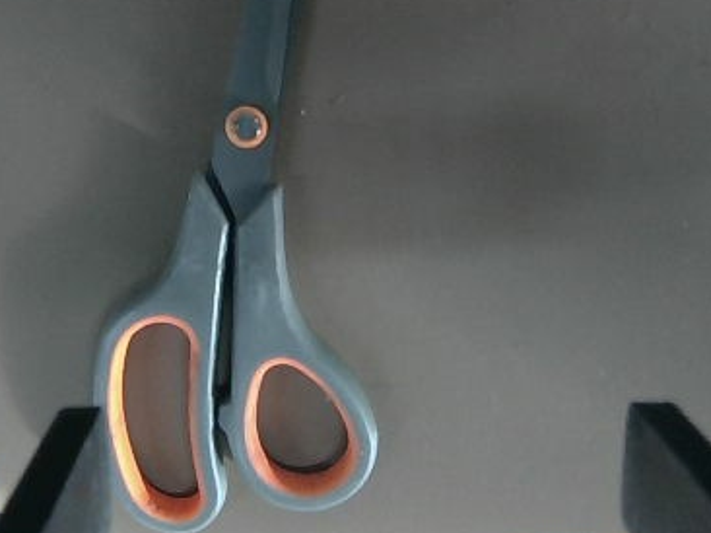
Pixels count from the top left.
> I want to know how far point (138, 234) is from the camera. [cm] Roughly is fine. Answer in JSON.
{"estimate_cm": 24}
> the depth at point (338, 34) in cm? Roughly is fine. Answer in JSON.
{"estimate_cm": 22}
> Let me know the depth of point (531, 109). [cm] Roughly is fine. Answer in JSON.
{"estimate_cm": 23}
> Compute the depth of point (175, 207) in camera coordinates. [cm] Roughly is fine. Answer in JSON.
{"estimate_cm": 24}
